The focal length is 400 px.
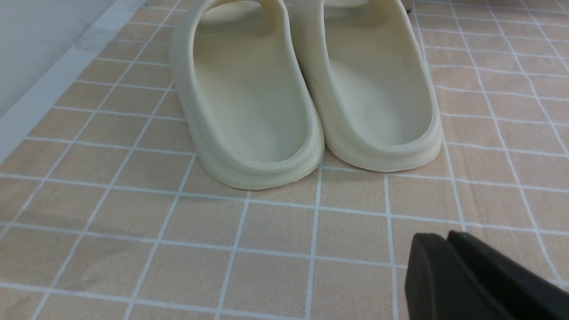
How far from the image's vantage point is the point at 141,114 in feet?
1.125

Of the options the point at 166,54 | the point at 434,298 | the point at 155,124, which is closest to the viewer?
the point at 434,298

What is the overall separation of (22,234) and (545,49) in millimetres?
512

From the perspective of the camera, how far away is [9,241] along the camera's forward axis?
250mm

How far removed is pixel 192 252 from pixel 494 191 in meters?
0.212

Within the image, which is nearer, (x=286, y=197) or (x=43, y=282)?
(x=43, y=282)

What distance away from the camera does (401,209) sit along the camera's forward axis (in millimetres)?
274

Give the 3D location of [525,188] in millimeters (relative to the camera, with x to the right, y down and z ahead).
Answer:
(172, 17, 291)

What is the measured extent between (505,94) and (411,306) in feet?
1.073

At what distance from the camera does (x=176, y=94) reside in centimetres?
36.4

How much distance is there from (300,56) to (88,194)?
0.206 metres

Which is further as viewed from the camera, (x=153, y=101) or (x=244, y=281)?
(x=153, y=101)

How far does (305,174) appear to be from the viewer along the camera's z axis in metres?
0.277

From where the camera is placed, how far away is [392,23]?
36.1cm

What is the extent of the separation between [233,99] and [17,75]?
0.781 ft

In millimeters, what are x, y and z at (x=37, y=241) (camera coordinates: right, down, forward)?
(-155, 48, 251)

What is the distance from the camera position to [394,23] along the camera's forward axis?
1.175 ft

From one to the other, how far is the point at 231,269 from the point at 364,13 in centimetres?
29.3

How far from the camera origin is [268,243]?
25.2 centimetres

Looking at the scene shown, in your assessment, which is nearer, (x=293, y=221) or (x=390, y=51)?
(x=293, y=221)

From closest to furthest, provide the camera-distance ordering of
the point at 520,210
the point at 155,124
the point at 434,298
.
the point at 434,298 → the point at 520,210 → the point at 155,124

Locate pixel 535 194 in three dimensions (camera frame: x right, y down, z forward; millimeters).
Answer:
(177, 21, 287)

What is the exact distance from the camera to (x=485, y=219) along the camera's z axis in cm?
26.9
